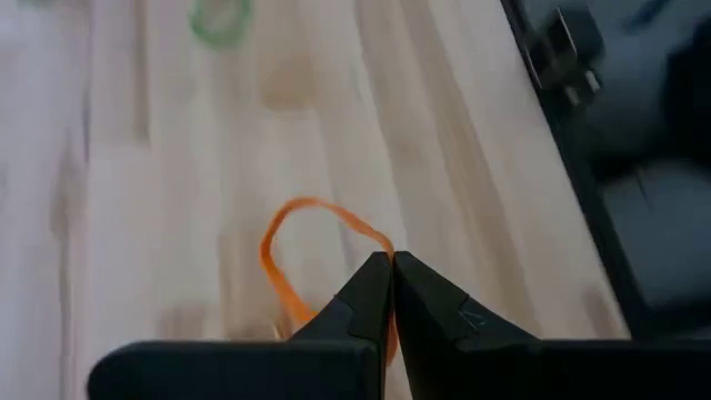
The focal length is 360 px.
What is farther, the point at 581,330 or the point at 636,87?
the point at 636,87

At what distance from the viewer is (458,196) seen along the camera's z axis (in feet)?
0.91

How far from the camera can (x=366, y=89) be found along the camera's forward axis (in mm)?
298

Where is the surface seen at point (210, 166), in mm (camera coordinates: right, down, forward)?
(-111, -28, 269)

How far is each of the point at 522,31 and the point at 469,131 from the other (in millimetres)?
118

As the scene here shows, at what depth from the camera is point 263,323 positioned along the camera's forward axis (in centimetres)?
24.0

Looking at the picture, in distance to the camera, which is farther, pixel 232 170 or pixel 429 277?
pixel 232 170

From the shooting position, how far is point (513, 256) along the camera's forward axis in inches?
10.45

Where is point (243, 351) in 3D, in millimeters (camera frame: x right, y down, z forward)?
(-11, 15, 35)

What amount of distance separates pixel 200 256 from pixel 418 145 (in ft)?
0.60

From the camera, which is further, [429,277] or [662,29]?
[662,29]

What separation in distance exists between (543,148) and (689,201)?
124 millimetres

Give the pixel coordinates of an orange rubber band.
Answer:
(318, 256)

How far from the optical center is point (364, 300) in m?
0.07

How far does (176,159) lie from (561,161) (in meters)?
0.30

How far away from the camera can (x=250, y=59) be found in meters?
0.30

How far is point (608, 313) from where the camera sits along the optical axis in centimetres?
25.8

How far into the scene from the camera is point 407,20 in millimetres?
322
